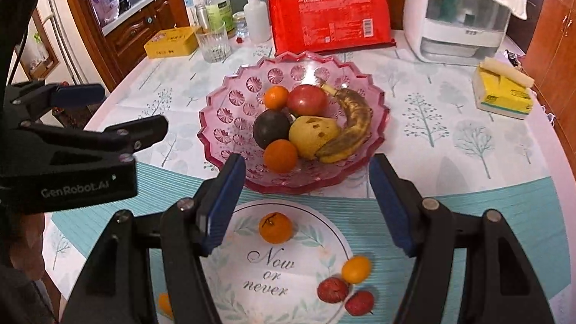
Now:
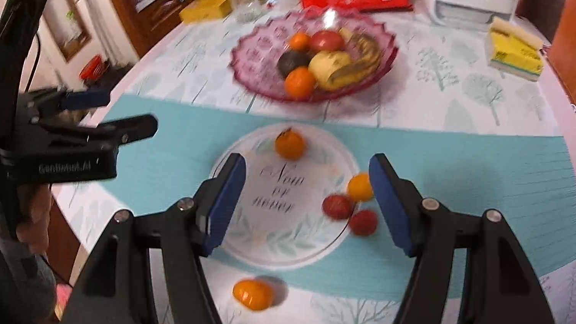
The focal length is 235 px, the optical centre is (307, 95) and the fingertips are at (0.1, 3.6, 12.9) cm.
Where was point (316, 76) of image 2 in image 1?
[299, 148]
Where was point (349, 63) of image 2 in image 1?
[336, 134]
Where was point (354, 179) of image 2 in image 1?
[348, 263]
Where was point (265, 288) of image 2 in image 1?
out of view
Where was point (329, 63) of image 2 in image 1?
[313, 133]
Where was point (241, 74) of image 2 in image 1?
[213, 145]
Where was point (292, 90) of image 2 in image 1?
[273, 166]
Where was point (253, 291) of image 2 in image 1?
out of view
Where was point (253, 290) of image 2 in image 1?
out of view
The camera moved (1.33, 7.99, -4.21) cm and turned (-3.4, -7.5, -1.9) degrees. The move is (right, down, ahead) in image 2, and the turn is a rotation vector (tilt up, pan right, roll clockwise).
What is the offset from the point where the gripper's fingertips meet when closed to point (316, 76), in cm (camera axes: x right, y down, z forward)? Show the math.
Same point in image 1: (299, 148)
Lens distortion: small
Corrected for the turn = (299, 148) rotated by (3.4, 7.5, 1.9) degrees = (328, 134)
Disparity in y = 134 − 76 = 58 px
Pixels from centre = 134 − 95 = 39 px
Depth = (focal length × move down − pixels from centre × move ahead) / disparity = (235 × 7.99 − 39 × (-4.21)) / 58 = (1877.65 − (-164.19)) / 58 = 2041.84 / 58 = 35.2 cm
Right of the camera ≈ 1.4 cm
Down from the camera ≈ -2.7 cm
Offset = (right, down, depth) − fingertips = (1.4, -2.7, 35.2) − (0.1, 3.6, 12.9) = (1.3, -6.3, 22.3) cm
Between the fingers? no
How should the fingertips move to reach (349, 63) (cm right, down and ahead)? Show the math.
Same point in image 1: (336, 134)
Lens distortion: small
Corrected for the turn = (336, 134) rotated by (3.4, 7.5, 1.9) degrees = (366, 122)
Disparity in y = 122 − 63 = 59 px
Pixels from centre = 122 − 95 = 27 px
Depth = (focal length × move down − pixels from centre × move ahead) / disparity = (235 × 7.99 − 27 × (-4.21)) / 59 = (1877.65 − (-113.67)) / 59 = 1991.32 / 59 = 33.8 cm
Right of the camera = (x − centre x) × depth / focal length = (349 − 307) × 33.8 / 235 = 6.0 cm
Down from the camera = (y − centre y) × depth / focal length = (63 − 95) × 33.8 / 235 = -4.6 cm
Offset = (right, down, depth) − fingertips = (6.0, -4.6, 33.8) − (0.1, 3.6, 12.9) = (5.9, -8.2, 20.9) cm
Between the fingers? no
